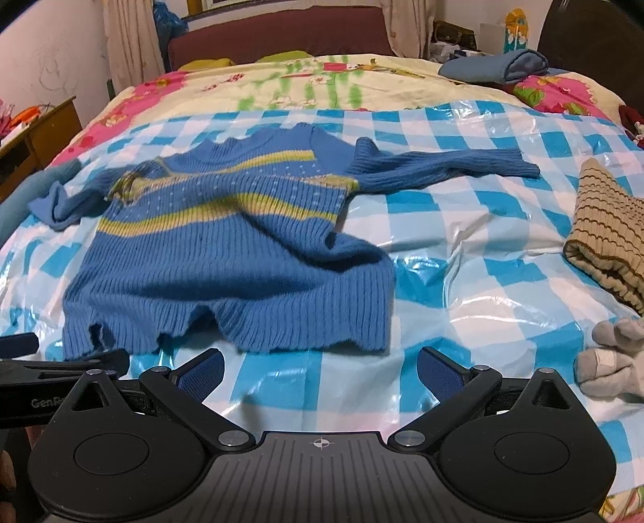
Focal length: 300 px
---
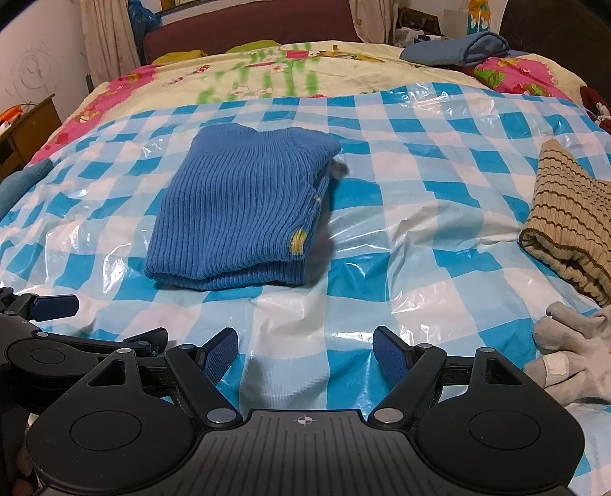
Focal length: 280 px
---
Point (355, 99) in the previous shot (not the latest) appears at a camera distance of 0.57 m.
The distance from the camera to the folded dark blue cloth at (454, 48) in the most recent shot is 0.55 m.
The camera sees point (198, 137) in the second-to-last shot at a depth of 0.50 m.
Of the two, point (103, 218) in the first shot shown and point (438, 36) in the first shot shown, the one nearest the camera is point (103, 218) in the first shot shown.
